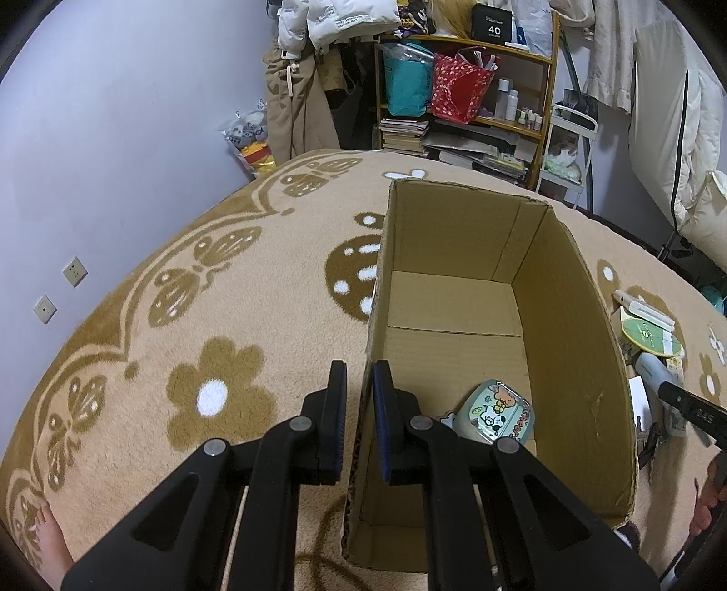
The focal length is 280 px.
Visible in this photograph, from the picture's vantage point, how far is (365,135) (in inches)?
44.23

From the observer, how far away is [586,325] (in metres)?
0.139

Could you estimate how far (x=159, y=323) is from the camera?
26.8cm

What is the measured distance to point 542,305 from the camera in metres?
0.203

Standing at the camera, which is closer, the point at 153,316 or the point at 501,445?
the point at 501,445

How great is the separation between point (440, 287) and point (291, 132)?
105.8 centimetres

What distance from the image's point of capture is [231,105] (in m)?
0.945

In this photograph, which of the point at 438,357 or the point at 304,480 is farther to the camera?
the point at 438,357

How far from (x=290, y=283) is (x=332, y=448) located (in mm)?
233

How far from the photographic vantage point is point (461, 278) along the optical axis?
279 mm

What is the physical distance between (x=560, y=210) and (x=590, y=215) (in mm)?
1064

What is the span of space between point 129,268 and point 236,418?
1095 millimetres

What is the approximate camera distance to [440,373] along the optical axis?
0.218m

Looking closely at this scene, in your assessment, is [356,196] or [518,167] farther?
[518,167]

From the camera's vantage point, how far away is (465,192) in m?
0.205

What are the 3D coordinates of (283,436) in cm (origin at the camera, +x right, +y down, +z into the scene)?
(-2.2, 4.1, 7.2)

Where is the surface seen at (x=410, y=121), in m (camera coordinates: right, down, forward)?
(0.205, -0.706, 0.959)

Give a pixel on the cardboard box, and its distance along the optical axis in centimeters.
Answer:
[586,364], 13.2 centimeters
